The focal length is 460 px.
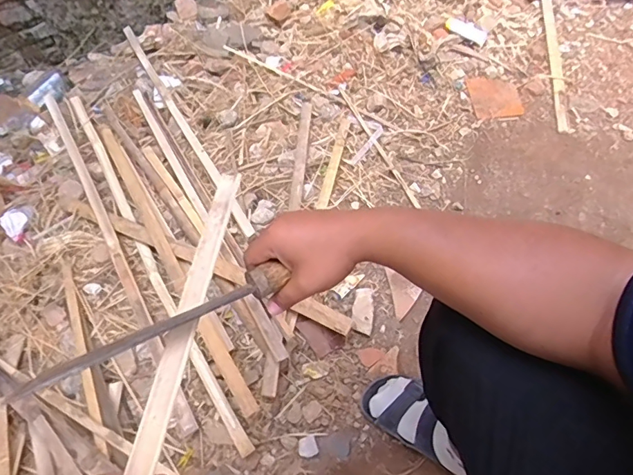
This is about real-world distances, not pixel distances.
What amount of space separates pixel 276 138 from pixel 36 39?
74.5cm

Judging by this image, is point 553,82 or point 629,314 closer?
point 629,314

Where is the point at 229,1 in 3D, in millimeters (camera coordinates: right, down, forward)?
(-270, -735, 1481)

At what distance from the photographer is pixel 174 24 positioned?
140.3 centimetres

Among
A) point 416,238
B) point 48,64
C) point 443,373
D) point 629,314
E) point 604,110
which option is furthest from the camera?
point 48,64

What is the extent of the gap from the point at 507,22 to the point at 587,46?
239 mm

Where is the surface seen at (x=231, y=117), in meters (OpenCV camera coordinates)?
(-0.209, -0.299, 1.179)

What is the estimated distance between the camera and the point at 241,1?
1.479 metres

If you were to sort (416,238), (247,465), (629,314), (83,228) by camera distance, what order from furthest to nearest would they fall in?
(83,228) → (247,465) → (416,238) → (629,314)

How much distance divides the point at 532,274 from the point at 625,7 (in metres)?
1.530

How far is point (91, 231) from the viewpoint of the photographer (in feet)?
3.396

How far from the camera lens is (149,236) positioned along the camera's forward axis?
38.84 inches

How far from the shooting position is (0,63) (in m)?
1.311

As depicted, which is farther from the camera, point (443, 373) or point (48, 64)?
point (48, 64)

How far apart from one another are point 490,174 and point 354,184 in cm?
32.1

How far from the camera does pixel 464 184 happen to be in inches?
41.99

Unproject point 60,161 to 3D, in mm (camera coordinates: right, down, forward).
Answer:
(-614, -182, 1155)

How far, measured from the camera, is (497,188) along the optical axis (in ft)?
3.425

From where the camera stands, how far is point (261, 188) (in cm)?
105.5

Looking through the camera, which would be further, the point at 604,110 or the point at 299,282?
the point at 604,110

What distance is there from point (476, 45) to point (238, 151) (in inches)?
29.19

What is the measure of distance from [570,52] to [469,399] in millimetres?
1237

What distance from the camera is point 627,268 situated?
13.77 inches
